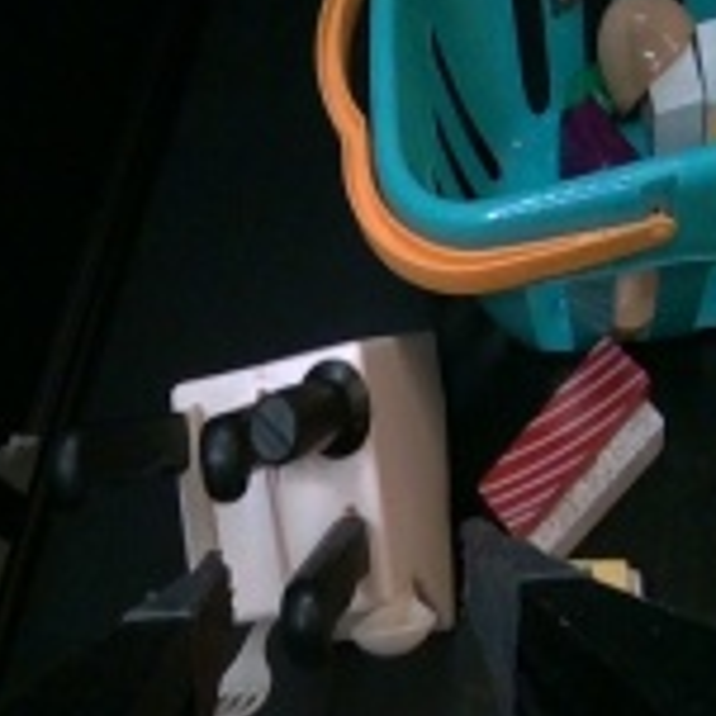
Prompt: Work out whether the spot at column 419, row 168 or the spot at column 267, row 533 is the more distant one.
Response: the spot at column 419, row 168

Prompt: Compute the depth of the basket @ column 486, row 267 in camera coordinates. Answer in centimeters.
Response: 25.0 cm

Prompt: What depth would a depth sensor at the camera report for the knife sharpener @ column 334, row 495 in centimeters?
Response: 24.3 cm

